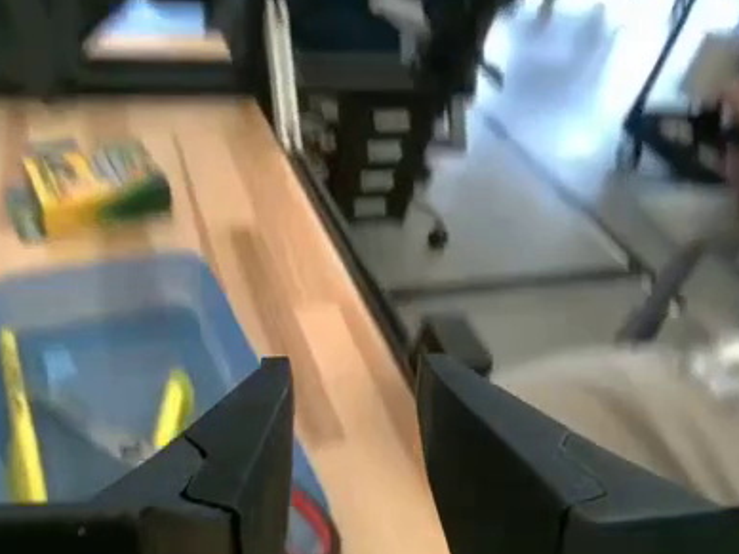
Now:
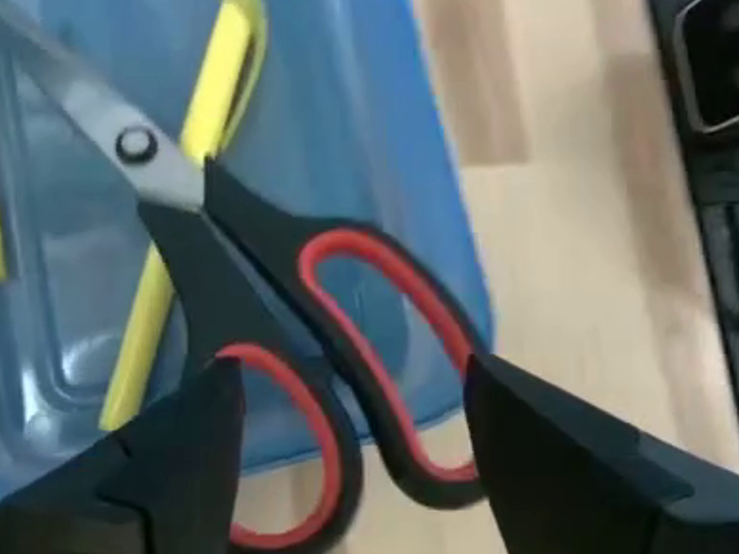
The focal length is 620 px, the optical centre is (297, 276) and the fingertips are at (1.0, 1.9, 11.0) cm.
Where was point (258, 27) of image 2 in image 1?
[189, 391]
